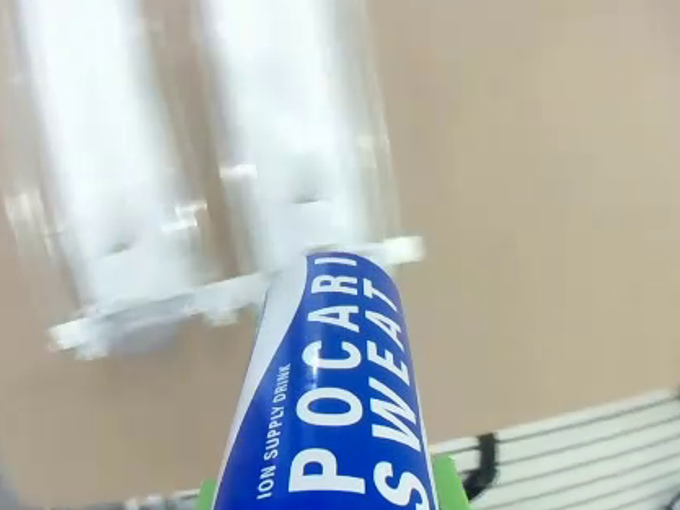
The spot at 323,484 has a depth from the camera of 13.2 cm.
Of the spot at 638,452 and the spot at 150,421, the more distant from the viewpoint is the spot at 638,452.
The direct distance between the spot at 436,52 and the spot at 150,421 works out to 32.3 cm.
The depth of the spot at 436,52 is 37.3 cm.
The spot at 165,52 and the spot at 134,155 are 6.7 cm apart.
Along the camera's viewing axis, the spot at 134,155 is 34.9 cm out.
